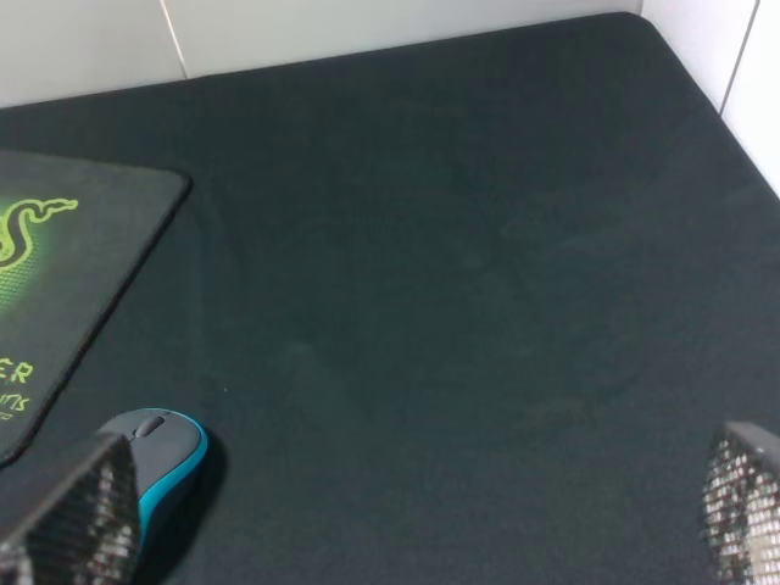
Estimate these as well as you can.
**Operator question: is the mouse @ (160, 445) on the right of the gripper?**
nope

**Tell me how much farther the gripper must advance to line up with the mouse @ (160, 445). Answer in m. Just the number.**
0.221

